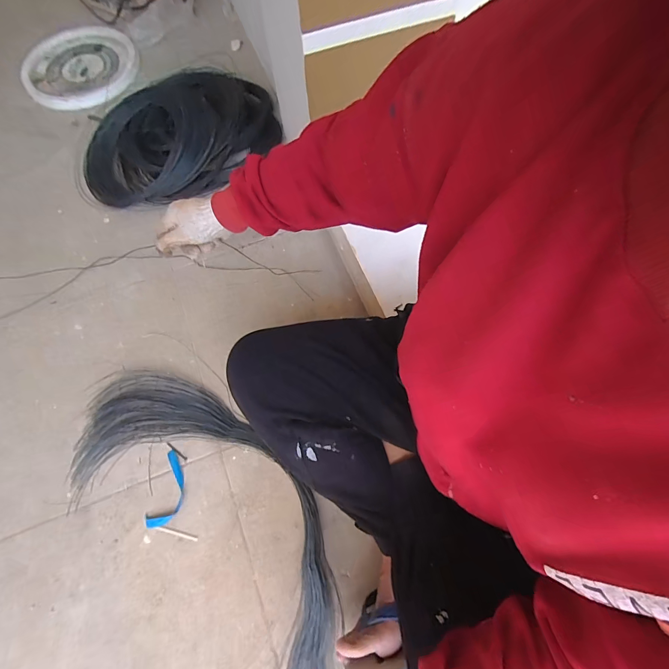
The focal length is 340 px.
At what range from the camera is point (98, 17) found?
88.6cm

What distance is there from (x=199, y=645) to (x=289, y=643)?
5.26 inches

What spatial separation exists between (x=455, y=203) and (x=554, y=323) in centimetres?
10.4

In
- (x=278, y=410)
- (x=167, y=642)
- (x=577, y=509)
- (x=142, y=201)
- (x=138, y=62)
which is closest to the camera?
(x=577, y=509)

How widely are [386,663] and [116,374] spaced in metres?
0.61

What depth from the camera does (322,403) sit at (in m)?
0.43

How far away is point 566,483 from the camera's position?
205 millimetres

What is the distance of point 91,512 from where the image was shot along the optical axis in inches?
22.04

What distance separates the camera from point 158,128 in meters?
0.74

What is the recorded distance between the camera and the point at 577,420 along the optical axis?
7.52 inches

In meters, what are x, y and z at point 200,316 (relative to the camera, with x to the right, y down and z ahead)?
(-0.266, -0.036, 0.670)

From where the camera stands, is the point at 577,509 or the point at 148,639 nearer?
the point at 577,509

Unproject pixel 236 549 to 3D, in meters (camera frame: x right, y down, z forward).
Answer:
(-0.159, 0.348, 0.548)

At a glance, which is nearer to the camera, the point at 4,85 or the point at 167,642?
the point at 167,642

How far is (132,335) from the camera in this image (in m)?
0.65

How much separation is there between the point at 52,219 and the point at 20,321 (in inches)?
9.22

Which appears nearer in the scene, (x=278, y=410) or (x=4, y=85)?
(x=278, y=410)

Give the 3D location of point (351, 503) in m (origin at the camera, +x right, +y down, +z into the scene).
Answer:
(0.024, 0.230, 0.459)

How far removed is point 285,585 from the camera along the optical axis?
0.53 meters

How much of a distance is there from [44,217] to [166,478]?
629mm

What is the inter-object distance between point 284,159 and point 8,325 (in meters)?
0.67

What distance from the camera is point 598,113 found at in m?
0.14

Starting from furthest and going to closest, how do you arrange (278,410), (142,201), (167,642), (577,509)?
(142,201), (167,642), (278,410), (577,509)
